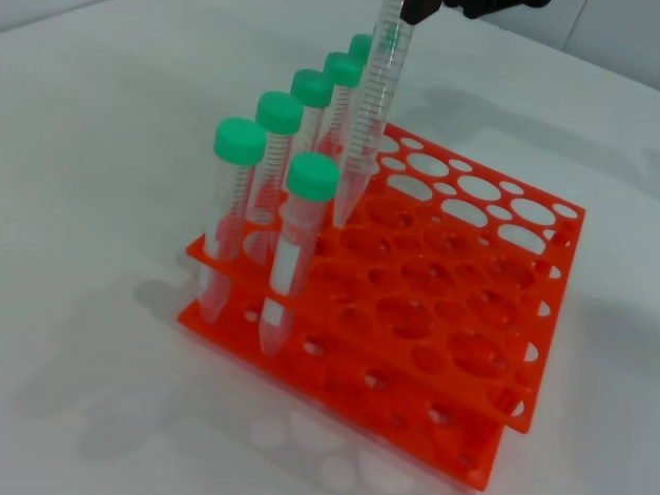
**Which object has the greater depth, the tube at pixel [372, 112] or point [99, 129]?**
Point [99, 129]

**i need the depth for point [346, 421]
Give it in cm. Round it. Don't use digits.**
Thirty-one centimetres

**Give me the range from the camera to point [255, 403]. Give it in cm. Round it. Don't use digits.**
Thirty centimetres

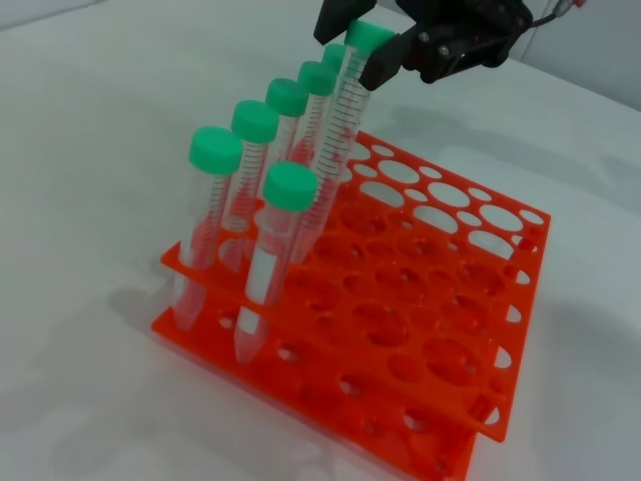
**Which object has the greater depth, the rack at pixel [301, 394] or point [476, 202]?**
Point [476, 202]

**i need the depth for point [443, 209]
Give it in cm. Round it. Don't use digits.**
Thirty-eight centimetres

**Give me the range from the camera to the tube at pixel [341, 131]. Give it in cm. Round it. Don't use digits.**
Thirty centimetres

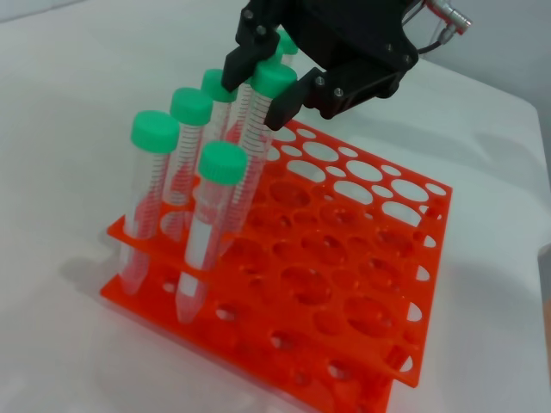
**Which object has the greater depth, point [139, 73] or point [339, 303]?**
Point [139, 73]

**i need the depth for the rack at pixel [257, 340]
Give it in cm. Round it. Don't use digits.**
Twenty-nine centimetres

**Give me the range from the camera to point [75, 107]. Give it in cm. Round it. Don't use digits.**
Forty-five centimetres

